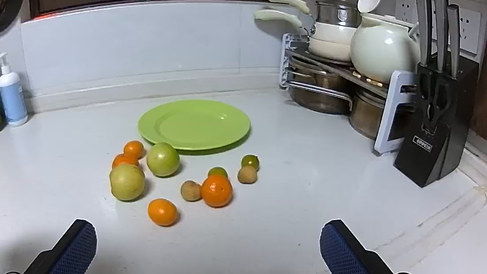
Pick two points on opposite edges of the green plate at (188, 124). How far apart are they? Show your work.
True size: about 22.1 cm
Edge pixels: (138, 125), (250, 125)
Size in the image = 250 - 138 = 112 px
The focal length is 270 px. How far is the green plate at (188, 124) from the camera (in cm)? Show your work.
Distance = focal length * true size / size in the image = 270 * 22.1 / 112 = 53.3 cm
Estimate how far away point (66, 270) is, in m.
0.080
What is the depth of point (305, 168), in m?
0.432
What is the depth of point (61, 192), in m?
0.363
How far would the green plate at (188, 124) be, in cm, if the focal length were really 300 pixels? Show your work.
Distance = focal length * true size / size in the image = 300 * 22.1 / 112 = 59.2 cm
